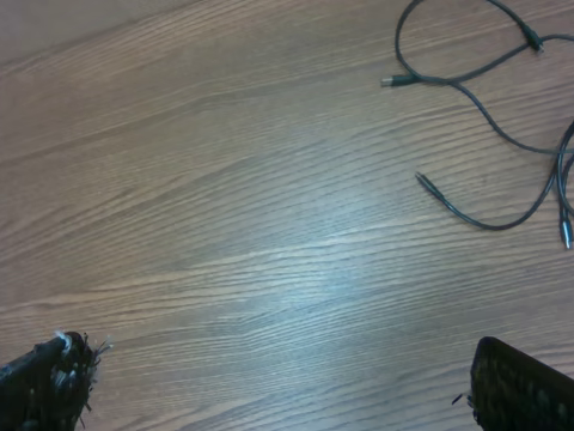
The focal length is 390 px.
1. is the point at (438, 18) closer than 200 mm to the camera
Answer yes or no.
no
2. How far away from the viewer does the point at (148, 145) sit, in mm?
Roughly 527 mm.
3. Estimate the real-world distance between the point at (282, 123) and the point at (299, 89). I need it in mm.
Around 52 mm.
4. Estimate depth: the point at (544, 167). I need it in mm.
I'd say 431 mm.
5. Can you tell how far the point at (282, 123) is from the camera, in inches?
Close to 20 in.
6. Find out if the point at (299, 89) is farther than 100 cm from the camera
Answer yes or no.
no
